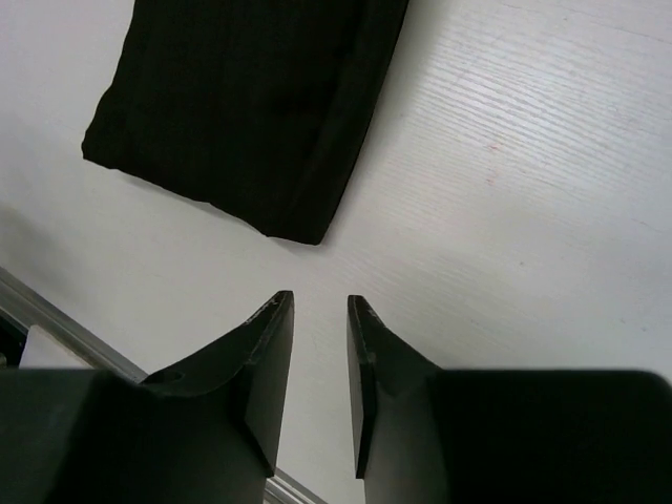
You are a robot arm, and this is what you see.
more distant of point (144, 32) / point (32, 256): Point (32, 256).
point (144, 32)–point (32, 256) distance: 0.285 meters.
extra depth of point (193, 153) over point (315, 24): 0.054 meters.
far object point (491, 279) vs point (163, 318): Point (163, 318).
sensor-to-point (310, 230) distance: 0.288 meters.
measured distance point (315, 24) to point (310, 230): 0.127 meters.
